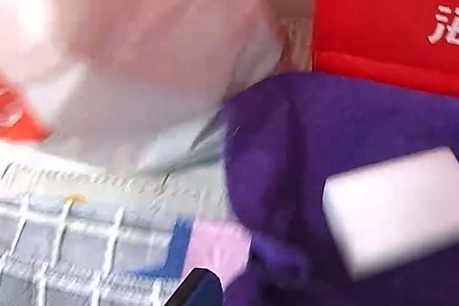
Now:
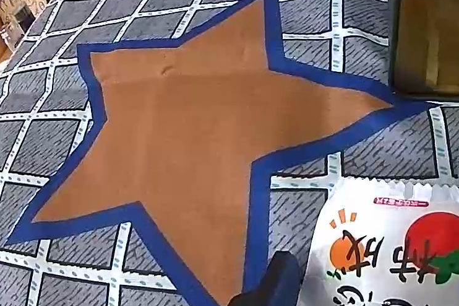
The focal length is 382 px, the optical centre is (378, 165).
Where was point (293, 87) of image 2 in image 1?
out of view
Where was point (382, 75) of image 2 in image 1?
out of view
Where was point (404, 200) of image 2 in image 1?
out of view
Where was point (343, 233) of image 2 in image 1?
out of view
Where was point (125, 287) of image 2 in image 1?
out of view
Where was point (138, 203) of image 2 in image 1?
out of view
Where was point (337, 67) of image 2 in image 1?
out of view
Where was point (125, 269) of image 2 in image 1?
out of view
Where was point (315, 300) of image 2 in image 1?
out of view
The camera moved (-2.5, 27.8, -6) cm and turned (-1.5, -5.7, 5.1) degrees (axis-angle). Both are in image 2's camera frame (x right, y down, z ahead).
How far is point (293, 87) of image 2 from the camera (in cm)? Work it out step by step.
In image 1: out of view, so can't triangulate
Estimated depth ~ 16.1 cm
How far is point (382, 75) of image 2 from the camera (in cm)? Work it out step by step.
In image 1: out of view, so can't triangulate
Estimated depth ~ 16.5 cm
